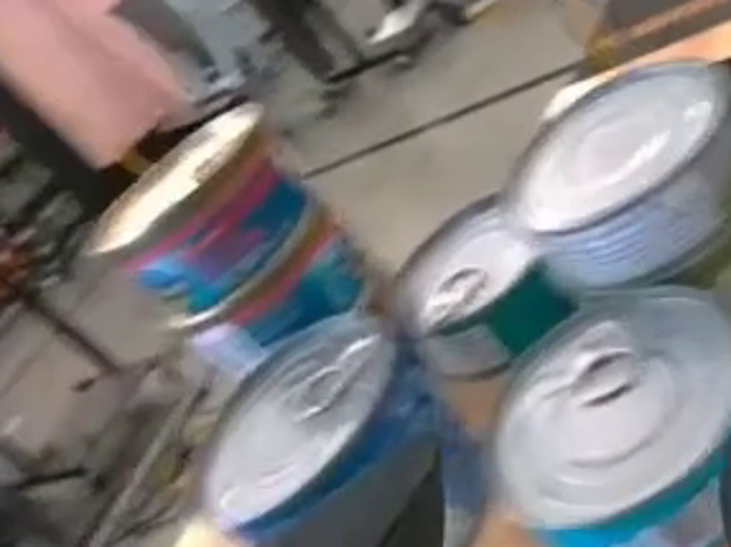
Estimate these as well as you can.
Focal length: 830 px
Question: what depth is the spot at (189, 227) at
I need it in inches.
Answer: 12.7 inches from the camera.

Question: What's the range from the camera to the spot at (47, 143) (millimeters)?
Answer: That's 4489 millimeters.

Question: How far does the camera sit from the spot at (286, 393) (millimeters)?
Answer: Estimated at 297 millimeters.

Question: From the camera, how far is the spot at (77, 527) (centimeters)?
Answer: Its depth is about 290.7 centimeters.

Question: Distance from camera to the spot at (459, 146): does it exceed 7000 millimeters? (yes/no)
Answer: no

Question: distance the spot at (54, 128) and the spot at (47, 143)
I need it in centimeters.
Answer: Estimated: 8.6 centimeters.

